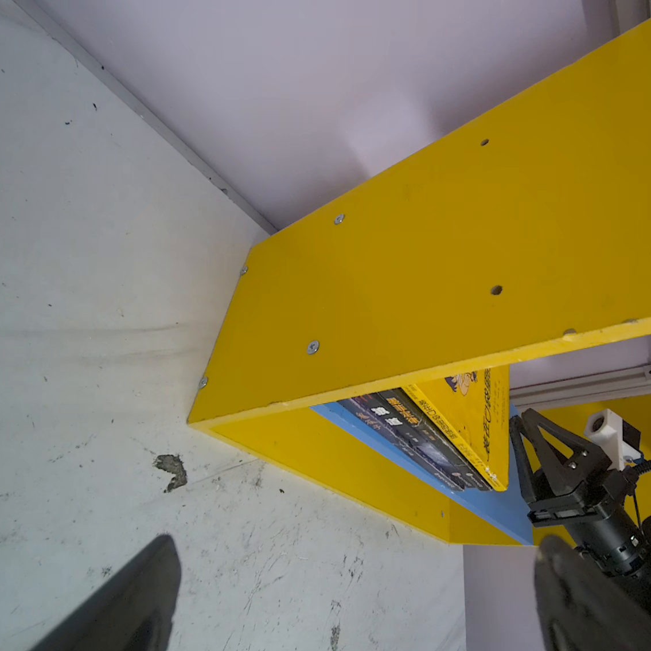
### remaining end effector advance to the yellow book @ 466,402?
8 in.

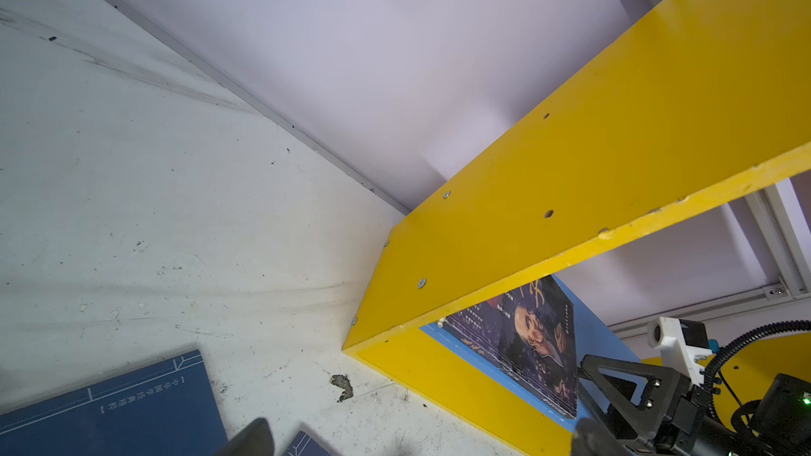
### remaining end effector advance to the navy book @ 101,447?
3 in.

